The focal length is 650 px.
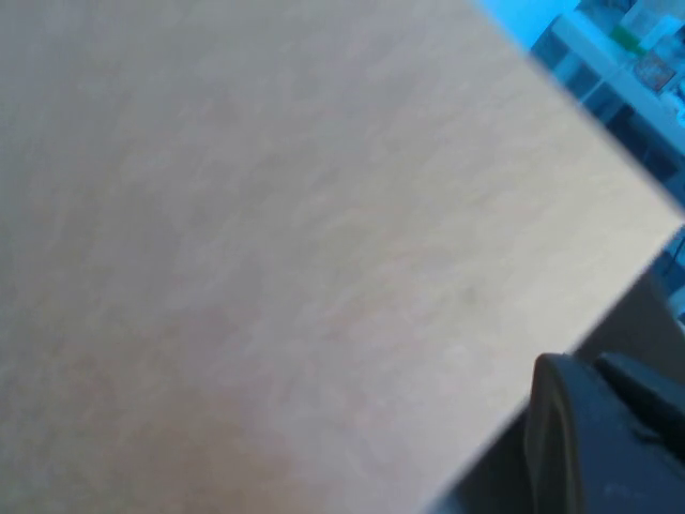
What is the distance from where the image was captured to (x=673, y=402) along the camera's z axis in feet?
0.31

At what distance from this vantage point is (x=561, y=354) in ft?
0.38

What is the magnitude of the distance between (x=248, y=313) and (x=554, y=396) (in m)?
0.10

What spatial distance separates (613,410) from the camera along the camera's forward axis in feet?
0.30

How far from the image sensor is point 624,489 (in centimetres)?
7.3

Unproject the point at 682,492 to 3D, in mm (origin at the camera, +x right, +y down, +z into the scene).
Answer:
(39, 25, 73)

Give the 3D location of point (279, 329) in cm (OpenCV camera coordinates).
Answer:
(-1.5, 1.8, 17.9)

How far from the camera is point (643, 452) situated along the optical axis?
8.2 cm

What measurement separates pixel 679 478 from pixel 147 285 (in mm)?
133

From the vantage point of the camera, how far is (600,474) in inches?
3.02

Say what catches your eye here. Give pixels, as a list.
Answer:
- cardboard panel (267, 246)

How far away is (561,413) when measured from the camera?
0.10 meters

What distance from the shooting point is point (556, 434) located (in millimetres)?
99
